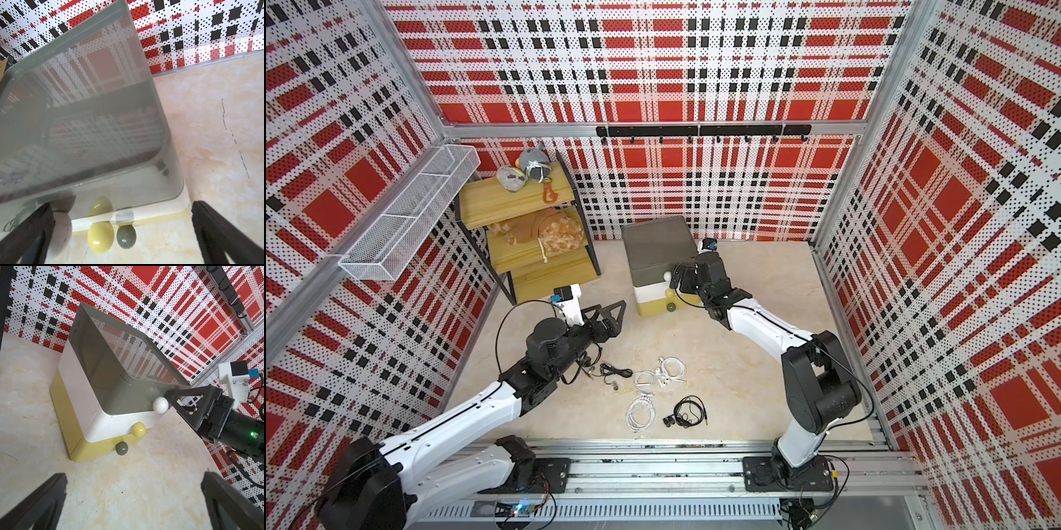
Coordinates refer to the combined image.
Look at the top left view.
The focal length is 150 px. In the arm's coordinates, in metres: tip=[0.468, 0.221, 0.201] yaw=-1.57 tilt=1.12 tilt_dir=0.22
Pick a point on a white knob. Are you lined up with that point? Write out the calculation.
White knob: pixel (62, 231)
Spot straight below the gripper: (169, 230)
Gap right in the picture ≈ -0.037 m
Gap up in the picture ≈ -0.009 m
Picture right, in the arm's axes = (cos(yaw), sin(yaw)) = (cos(-1.57), sin(-1.57)) = (0.001, -1.000)
Picture up, in the arm's axes = (-sin(yaw), cos(yaw)) = (1.000, 0.001)
Move = gap right × picture right + gap up × picture up = -0.037 × (0.001, -1.000) + (-0.009) × (1.000, 0.001) = (-0.009, 0.037) m
Goal = tip + move = (0.468, 0.221) + (-0.009, 0.037) = (0.459, 0.258) m
Distance to move = √((-0.009)² + 0.037²) = 0.038 m
Lined up (within 0.02 m)? 0.038 ≥ 0.02, so no
